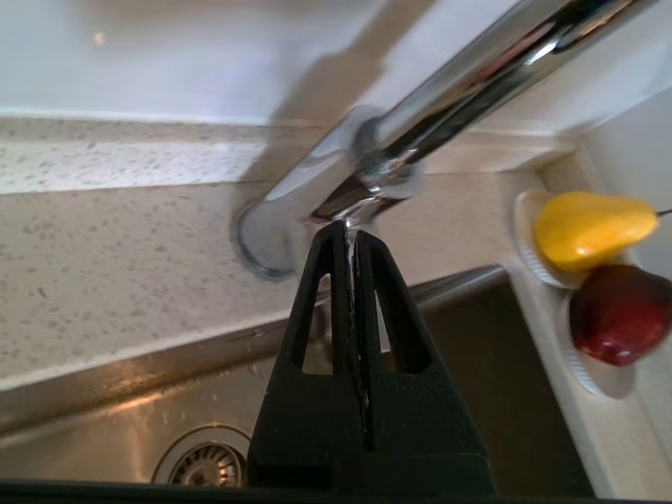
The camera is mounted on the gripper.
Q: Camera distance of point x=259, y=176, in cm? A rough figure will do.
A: Looks like 30 cm.
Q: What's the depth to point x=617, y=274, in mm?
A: Depth: 419 mm.
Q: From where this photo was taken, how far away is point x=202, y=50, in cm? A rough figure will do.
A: Depth: 19 cm.
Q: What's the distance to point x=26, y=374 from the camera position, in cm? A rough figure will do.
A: Approximately 19 cm.
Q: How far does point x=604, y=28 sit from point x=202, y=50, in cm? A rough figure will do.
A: Just about 15 cm.
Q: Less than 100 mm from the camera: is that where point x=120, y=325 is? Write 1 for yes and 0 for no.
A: 0
